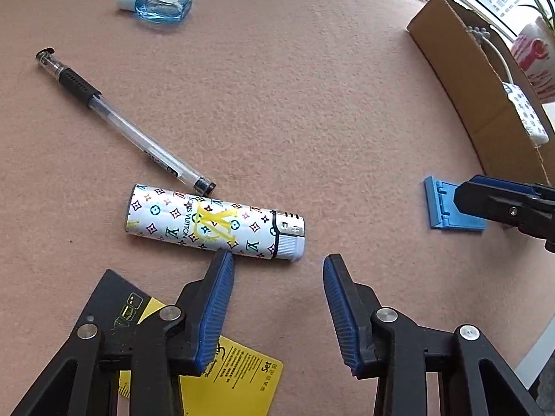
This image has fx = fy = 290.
When the patterned lighter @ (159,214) is moved over to the small blue clip, does it end up farther from the camera or closer to it? -> Farther.
The small blue clip stays put; if you carried the patterned lighter there, would you move it right or left across the image? -> Right.
At a 5cm opening, is the patterned lighter narrow enough for the gripper fingers? Yes or no? -> Yes.
